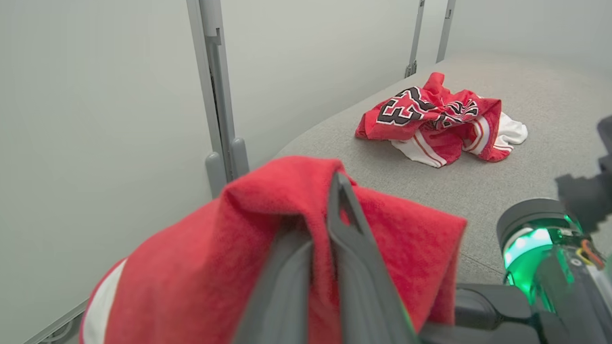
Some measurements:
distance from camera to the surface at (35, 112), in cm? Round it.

Its depth is about 48 cm.

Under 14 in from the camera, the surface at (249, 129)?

no

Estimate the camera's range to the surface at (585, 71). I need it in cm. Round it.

Depth: 90 cm.

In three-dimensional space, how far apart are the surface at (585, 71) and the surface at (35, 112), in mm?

About 1300 mm apart.

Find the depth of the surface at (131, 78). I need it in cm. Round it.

Somewhere near 57 cm.

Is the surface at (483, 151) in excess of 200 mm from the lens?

yes

